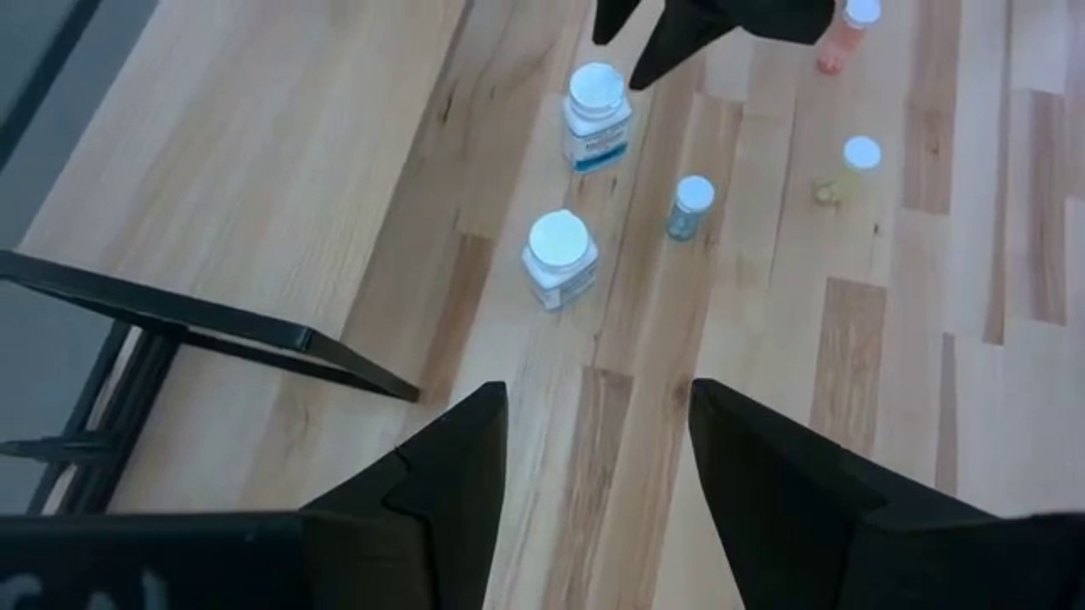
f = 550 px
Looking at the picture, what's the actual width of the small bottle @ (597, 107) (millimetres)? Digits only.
50
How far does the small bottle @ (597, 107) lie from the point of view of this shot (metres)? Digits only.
0.394
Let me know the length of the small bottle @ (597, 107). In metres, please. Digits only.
0.085
